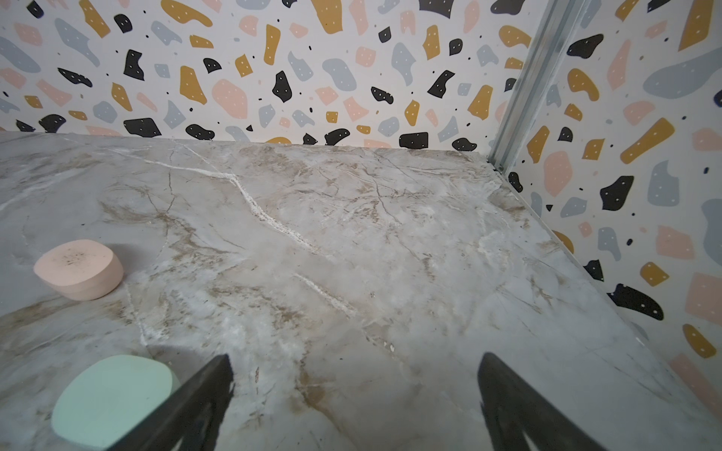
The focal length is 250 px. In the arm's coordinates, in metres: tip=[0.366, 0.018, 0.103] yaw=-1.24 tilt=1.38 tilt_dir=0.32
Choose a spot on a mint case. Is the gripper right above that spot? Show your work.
Mint case: at (113, 402)
Where the gripper would land: (344, 443)
Error right in the picture ≈ -0.134 m
Error up in the picture ≈ 0.012 m
Picture right, in the arm's axes = (cos(yaw), sin(yaw)) = (cos(-1.24), sin(-1.24)) = (0.325, -0.946)
Picture up, in the arm's axes = (-sin(yaw), cos(yaw)) = (0.946, 0.325)
Move = error right * picture right + error up * picture up = -0.134 * (0.325, -0.946) + 0.012 * (0.946, 0.325) = (-0.032, 0.131) m
New position = tip + move = (0.366, 0.018) + (-0.032, 0.131) = (0.334, 0.149) m
Distance to move = sqrt((-0.032)^2 + 0.131^2) = 0.135 m
Lined up (within 0.02 m)? 0.135 >= 0.02, so no
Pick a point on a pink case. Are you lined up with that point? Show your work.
Pink case: at (78, 269)
Where the gripper would land: (344, 443)
Error right in the picture ≈ -0.213 m
Error up in the picture ≈ 0.093 m
Picture right, in the arm's axes = (cos(yaw), sin(yaw)) = (cos(-1.24), sin(-1.24)) = (0.325, -0.946)
Picture up, in the arm's axes = (-sin(yaw), cos(yaw)) = (0.946, 0.325)
Move = error right * picture right + error up * picture up = -0.213 * (0.325, -0.946) + 0.093 * (0.946, 0.325) = (0.019, 0.232) m
New position = tip + move = (0.366, 0.018) + (0.019, 0.232) = (0.385, 0.250) m
Distance to move = sqrt(0.019^2 + 0.232^2) = 0.233 m
Lined up (within 0.02 m)? 0.233 >= 0.02, so no
